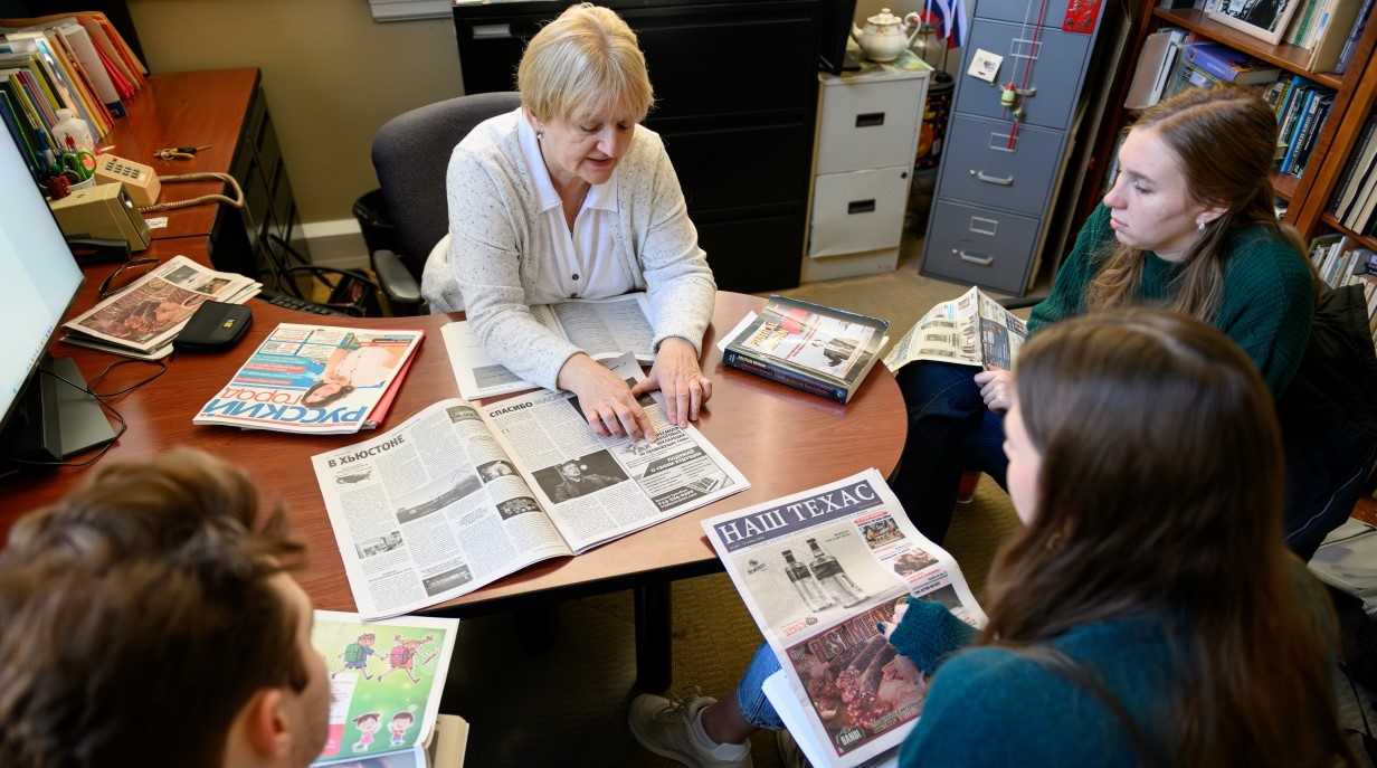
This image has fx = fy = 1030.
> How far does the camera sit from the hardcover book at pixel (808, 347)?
Around 5.4 ft.
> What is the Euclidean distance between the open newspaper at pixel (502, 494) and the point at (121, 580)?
Around 2.0 ft.
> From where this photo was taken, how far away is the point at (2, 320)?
Around 4.6 ft.
